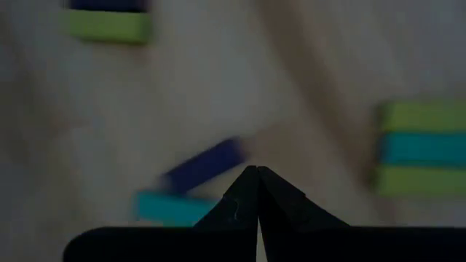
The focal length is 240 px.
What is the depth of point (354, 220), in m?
0.203
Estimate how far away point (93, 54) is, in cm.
23.3
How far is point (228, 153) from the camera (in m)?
0.202
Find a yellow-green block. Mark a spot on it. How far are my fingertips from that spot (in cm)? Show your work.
Where the fingertips would meet: at (258, 173), depth ≈ 10.9 cm
Yellow-green block: at (97, 25), depth ≈ 21.6 cm
Forward = object depth - fingertip depth = 21.6 - 10.9 = 10.7 cm
Right of the fingertips ≈ -13.7 cm
Down from the fingertips ≈ -11.7 cm
Total distance = √(forward² + right² + down²) = √(10.7² + (-13.7)² + (-11.7)²) = 21.0 cm
